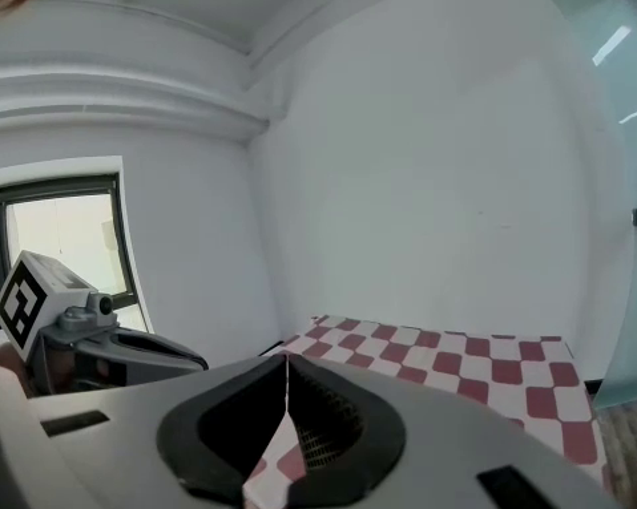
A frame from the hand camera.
Determine the distance from the cloth @ (x=463, y=359) to point (x=150, y=210). Use a full sentence.
Measured in 3D, the distance from the cloth @ (x=463, y=359) to point (x=150, y=210) is 159.5 cm.

Give me the direct distance from point (x=386, y=253) to point (x=310, y=109). Use a full sentence.
distance from point (x=386, y=253) to point (x=310, y=109) is roughly 110.5 cm

Can you tell how much farther the camera is from point (x=330, y=318) than from the cloth @ (x=463, y=359)? Use a full sentence.
Relative to the camera, point (x=330, y=318) is deeper than the cloth @ (x=463, y=359) by 37.4 cm.

